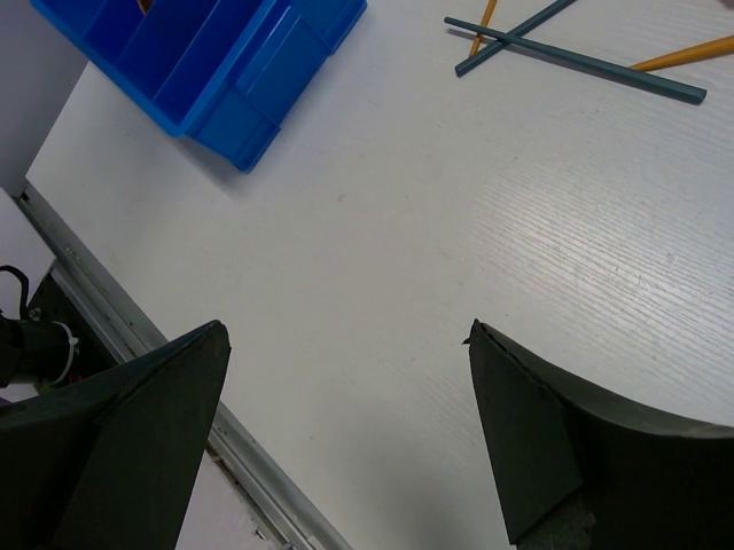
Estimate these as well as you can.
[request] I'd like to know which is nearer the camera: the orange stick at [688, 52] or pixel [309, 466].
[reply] the orange stick at [688, 52]
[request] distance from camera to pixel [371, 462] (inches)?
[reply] about 12.7 in
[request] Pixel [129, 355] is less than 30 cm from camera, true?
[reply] no
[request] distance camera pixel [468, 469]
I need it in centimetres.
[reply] about 29.3 cm
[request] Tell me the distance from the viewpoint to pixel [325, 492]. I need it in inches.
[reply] about 13.1 in
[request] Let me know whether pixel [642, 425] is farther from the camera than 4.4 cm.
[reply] yes
